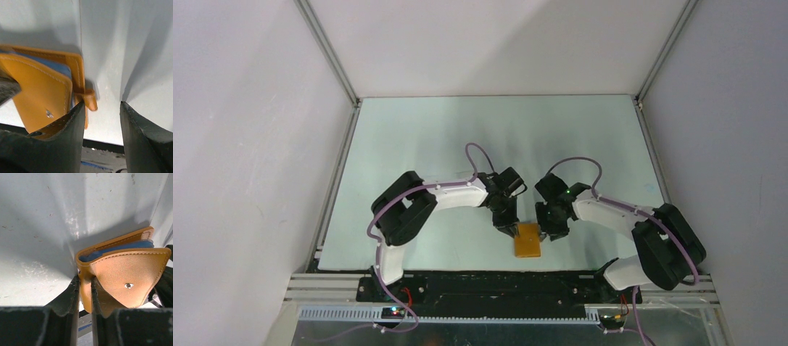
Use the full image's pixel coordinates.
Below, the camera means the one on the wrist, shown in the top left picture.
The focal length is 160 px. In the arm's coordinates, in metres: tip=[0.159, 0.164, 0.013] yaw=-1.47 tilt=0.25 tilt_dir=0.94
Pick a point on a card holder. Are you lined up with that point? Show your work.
Card holder: at (39, 89)
Spot straight below the gripper: (103, 101)
Offset right in the image ≈ -0.050 m
Offset up in the image ≈ 0.026 m
Image right, in the arm's axes = (cos(yaw), sin(yaw)) = (cos(-1.47), sin(-1.47)) = (0.101, -0.995)
Image up, in the arm's axes = (-sin(yaw), cos(yaw)) = (0.995, 0.101)
Move = offset right × image right + offset up × image up = -0.050 × (0.101, -0.995) + 0.026 × (0.995, 0.101) = (0.021, 0.052) m
Goal = tip + move = (0.159, 0.164) + (0.021, 0.052) = (0.180, 0.216) m
Length of the move = √(0.021² + 0.052²) = 0.056 m
Lined up (within 0.02 m)? 0.056 ≥ 0.02, so no
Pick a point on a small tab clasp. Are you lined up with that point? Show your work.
Small tab clasp: at (89, 99)
Spot straight below the gripper: (103, 101)
Offset right in the image ≈ -0.010 m
Offset up in the image ≈ 0.014 m
Image right, in the arm's axes = (cos(yaw), sin(yaw)) = (cos(-1.47), sin(-1.47)) = (0.101, -0.995)
Image up, in the arm's axes = (-sin(yaw), cos(yaw)) = (0.995, 0.101)
Move = offset right × image right + offset up × image up = -0.010 × (0.101, -0.995) + 0.014 × (0.995, 0.101) = (0.013, 0.011) m
Goal = tip + move = (0.159, 0.164) + (0.013, 0.011) = (0.172, 0.175) m
Length of the move = √(0.013² + 0.011²) = 0.017 m
Lined up (within 0.02 m)? 0.017 < 0.02, so yes
